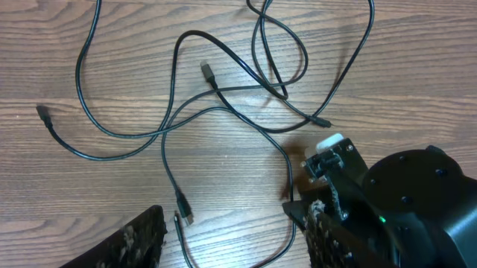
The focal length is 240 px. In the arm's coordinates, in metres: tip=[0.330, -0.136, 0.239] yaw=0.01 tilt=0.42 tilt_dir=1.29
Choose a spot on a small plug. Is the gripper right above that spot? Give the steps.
Small plug: at (182, 204)
Going straight down, the gripper lands at: (215, 148)
Error right in the image ≈ -0.046 m
Error up in the image ≈ -0.077 m
Image right, in the arm's axes = (cos(yaw), sin(yaw)) = (cos(0.01), sin(0.01)) = (1.000, 0.010)
Image up, in the arm's axes = (-sin(yaw), cos(yaw)) = (-0.010, 1.000)
Move = error right × image right + error up × image up = -0.046 × (1.000, 0.010) + (-0.077) × (-0.010, 1.000) = (-0.045, -0.077) m
Goal = tip + move = (0.330, -0.136) + (-0.045, -0.077) = (0.285, -0.213) m
Distance to move = √((-0.045)² + (-0.077)²) = 0.089 m
Lined up (within 0.02 m)? 0.089 ≥ 0.02, so no
